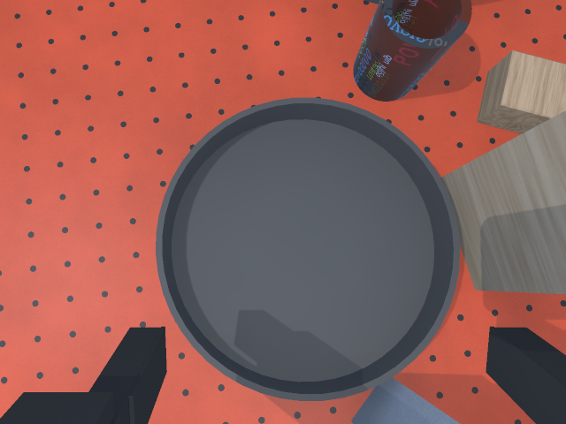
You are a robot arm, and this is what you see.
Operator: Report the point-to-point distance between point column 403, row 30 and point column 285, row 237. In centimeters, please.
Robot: 10.7
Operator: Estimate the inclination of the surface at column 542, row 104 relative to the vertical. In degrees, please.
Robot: 90
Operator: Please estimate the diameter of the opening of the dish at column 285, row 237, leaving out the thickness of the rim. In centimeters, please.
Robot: 13.4
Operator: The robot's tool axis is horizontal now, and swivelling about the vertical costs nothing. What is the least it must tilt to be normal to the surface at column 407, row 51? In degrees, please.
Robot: 0
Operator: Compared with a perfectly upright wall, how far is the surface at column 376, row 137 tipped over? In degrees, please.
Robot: 5
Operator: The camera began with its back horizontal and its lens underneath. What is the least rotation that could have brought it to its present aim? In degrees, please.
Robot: 9
